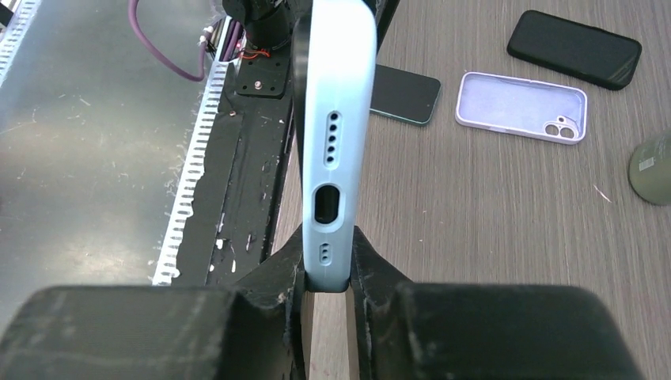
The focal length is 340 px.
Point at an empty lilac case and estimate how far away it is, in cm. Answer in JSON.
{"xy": [522, 107], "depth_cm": 42.9}
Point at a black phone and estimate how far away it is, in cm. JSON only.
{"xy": [573, 49], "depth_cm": 43.8}
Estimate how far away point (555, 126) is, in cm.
41.7
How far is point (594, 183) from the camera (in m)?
0.394
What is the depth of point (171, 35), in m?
0.525
